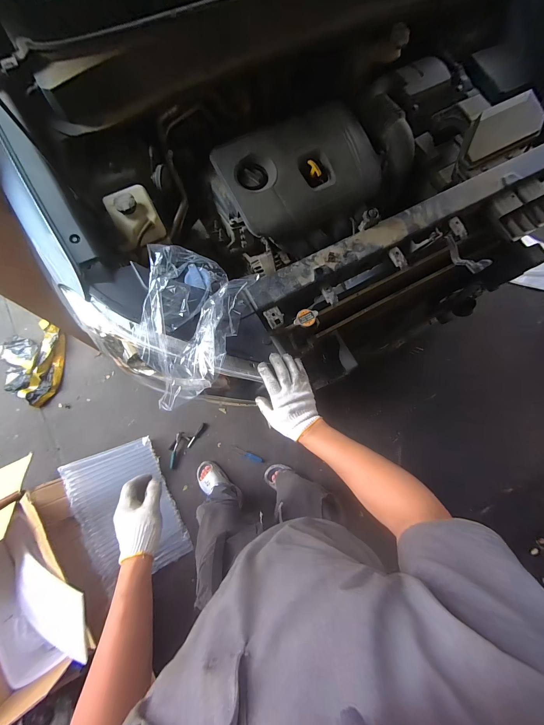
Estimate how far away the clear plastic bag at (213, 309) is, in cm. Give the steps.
Opposite edges: (216, 263), (159, 406)
Actual size across the view ≈ 31.4 cm
Size in pixels = sqrt((216 - 159)^2 + (406 - 263)^2) = 154 px
Focal length ≈ 270 px
Distance from the camera = focal length * actual size / size in pixels = 270 * 31.4 / 154 = 55.1 cm
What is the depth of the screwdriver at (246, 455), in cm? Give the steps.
Opposite edges: (232, 447), (264, 463)
Actual size across the view ≈ 19.3 cm
Size in pixels = sqrt((264 - 232)^2 + (463 - 447)^2) = 36 px
Distance from the camera = focal length * actual size / size in pixels = 270 * 19.3 / 36 = 144.8 cm
